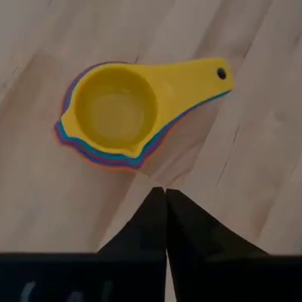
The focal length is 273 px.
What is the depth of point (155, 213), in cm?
7.8
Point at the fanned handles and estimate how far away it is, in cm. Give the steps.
Pixel: (194, 80)
Edges: (142, 65), (147, 158)
Size in pixels = √((147 - 142)² + (158 - 65)²) = 93 px
Physical size ≈ 6.9 cm
Depth = focal length × physical size / size in pixels = 273 × 6.9 / 93 = 20.3 cm
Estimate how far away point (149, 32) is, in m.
0.273
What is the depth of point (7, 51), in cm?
25.6
